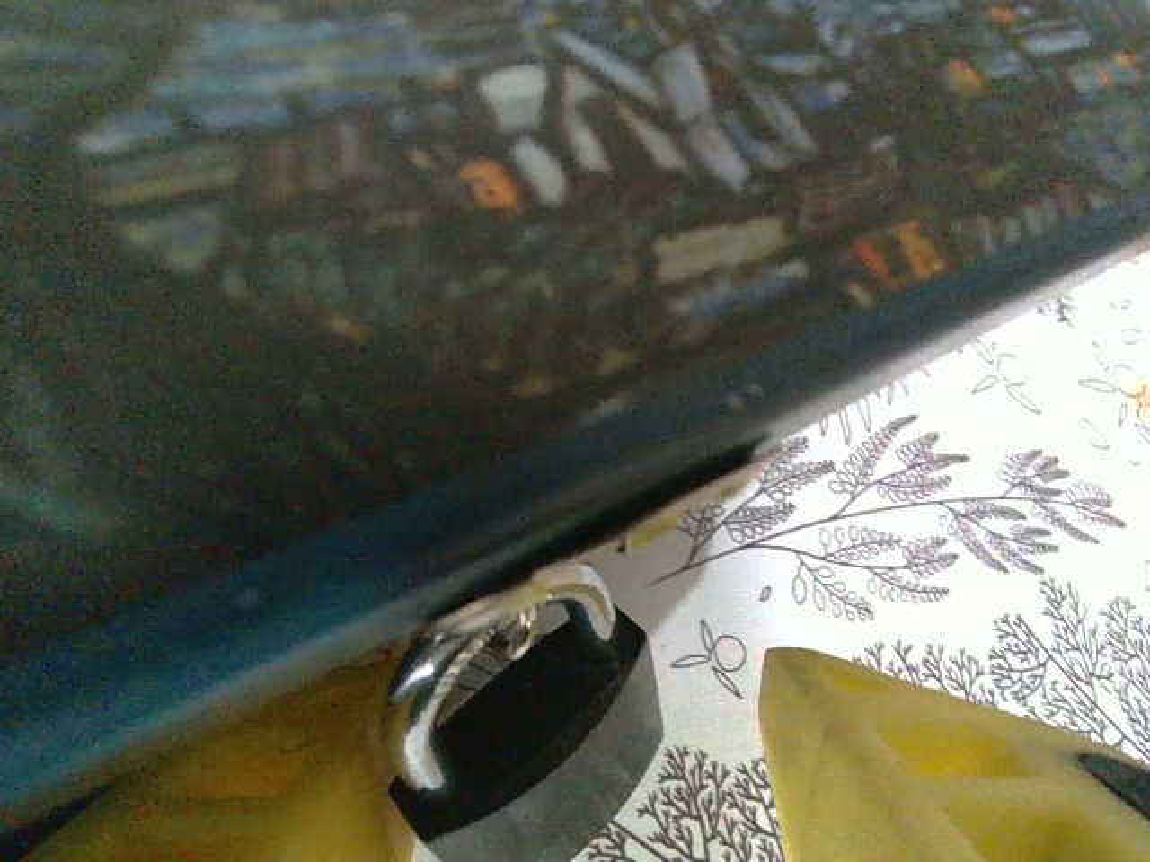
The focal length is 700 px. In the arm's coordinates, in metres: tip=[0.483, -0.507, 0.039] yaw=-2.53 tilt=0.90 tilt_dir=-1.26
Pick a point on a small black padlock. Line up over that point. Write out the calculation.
Small black padlock: at (530, 737)
Going straight down, the gripper lands at: (594, 688)
Offset right in the picture ≈ -0.012 m
Offset up in the picture ≈ -0.006 m
Picture right, in the arm's axes = (cos(yaw), sin(yaw)) = (cos(-2.53), sin(-2.53)) = (-0.819, -0.574)
Picture up, in the arm's axes = (-sin(yaw), cos(yaw)) = (0.574, -0.819)
Move = offset right * picture right + offset up * picture up = -0.012 * (-0.819, -0.574) + (-0.006) * (0.574, -0.819) = (0.006, 0.012) m
Goal = tip + move = (0.483, -0.507) + (0.006, 0.012) = (0.489, -0.495) m
Length of the move = sqrt(0.006^2 + 0.012^2) = 0.013 m
Lined up to begin with (within 0.02 m)? 0.013 < 0.02, so yes
